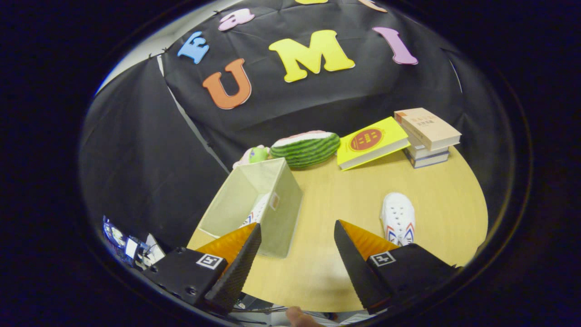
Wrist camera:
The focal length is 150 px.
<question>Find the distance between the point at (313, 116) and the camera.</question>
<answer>The camera is 72.8 centimeters from the point at (313, 116).</answer>
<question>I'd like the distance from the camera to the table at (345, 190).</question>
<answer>Depth: 44.4 centimeters.</answer>
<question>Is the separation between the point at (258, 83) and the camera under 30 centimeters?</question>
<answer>No</answer>
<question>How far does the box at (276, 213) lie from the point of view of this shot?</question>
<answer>Approximately 31.1 centimeters.</answer>
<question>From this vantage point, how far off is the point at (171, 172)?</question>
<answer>It's about 68.8 centimeters away.</answer>
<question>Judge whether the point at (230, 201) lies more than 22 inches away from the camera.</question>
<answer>No</answer>
